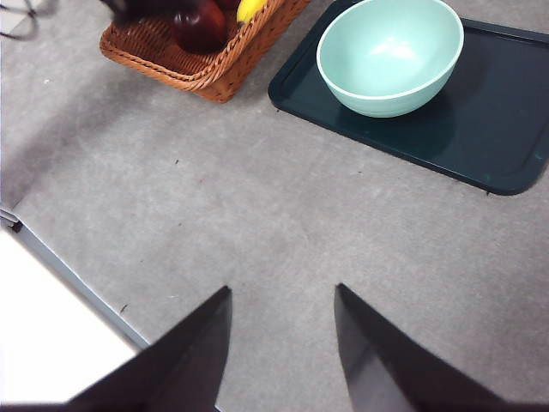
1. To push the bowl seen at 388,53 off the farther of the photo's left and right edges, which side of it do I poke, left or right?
Right
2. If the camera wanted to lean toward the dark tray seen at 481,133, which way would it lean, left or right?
Right
